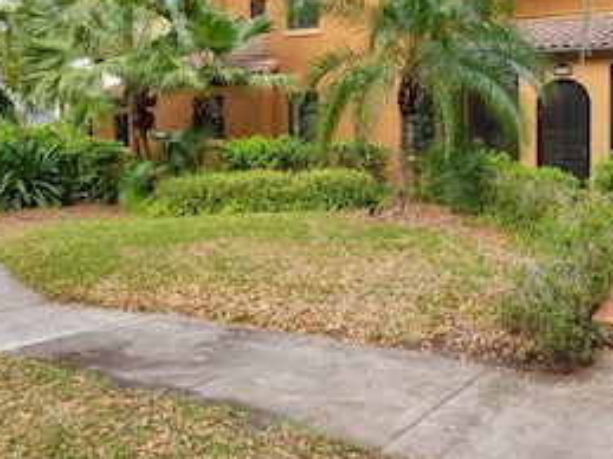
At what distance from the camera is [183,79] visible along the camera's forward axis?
13.4 metres

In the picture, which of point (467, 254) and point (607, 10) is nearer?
point (467, 254)

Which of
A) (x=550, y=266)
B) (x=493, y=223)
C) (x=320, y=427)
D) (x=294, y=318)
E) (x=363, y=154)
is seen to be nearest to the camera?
(x=320, y=427)

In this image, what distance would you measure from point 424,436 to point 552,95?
11115mm

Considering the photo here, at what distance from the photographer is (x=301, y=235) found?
951 cm

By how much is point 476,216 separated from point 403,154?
1511 millimetres

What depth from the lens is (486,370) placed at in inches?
193

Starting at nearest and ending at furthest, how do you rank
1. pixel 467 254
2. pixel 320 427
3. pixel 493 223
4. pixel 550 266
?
pixel 320 427, pixel 550 266, pixel 467 254, pixel 493 223

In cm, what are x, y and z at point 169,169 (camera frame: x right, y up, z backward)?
(-252, 121, -1452)

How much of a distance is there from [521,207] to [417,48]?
9.30 ft

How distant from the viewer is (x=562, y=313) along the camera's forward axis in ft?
15.7

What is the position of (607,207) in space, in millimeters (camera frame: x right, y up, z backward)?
(3248, 231, -7375)

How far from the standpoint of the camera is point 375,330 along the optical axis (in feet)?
19.3

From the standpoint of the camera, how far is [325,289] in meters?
7.05

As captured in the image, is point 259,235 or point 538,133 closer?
point 259,235

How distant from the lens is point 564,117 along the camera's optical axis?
45.6ft

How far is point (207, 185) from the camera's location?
42.2ft

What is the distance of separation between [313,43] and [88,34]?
17.1ft

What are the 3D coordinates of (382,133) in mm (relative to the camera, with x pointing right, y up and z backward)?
(1691, 2101, -15544)

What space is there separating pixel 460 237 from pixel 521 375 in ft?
15.2

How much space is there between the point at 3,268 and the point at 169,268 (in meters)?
2.23

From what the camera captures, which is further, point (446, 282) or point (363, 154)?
point (363, 154)

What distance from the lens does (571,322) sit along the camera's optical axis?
4786 millimetres
